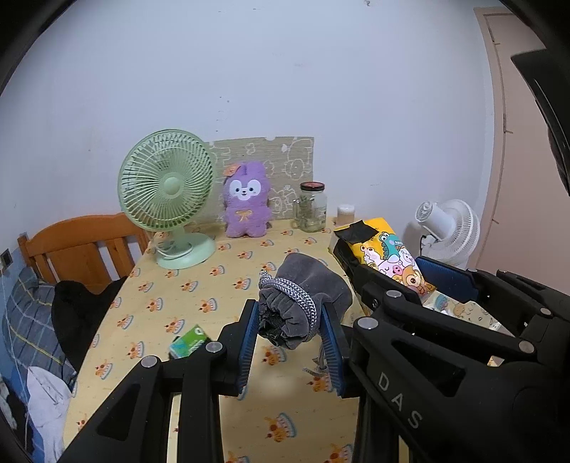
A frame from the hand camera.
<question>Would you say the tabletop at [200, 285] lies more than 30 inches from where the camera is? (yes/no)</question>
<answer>no</answer>
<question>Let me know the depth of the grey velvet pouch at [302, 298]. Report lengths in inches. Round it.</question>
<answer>The camera is 4 inches from the grey velvet pouch at [302, 298].</answer>
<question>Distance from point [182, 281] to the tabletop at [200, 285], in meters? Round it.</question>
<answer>Close to 0.05 meters.</answer>
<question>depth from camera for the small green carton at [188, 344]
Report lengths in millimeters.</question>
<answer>Looks like 242 millimeters.</answer>
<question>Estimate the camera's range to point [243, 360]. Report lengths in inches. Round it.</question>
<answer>The depth is 3 inches.</answer>
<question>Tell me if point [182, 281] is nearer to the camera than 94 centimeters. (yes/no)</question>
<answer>yes</answer>
